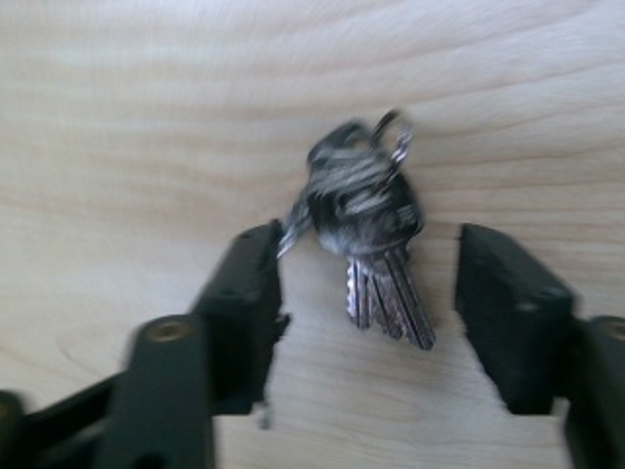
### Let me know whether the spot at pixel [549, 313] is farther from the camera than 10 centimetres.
no

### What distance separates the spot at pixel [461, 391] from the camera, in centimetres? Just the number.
12.6

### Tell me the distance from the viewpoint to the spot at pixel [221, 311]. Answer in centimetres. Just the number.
7.2

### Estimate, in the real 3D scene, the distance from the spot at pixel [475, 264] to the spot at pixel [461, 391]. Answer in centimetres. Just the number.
6.1

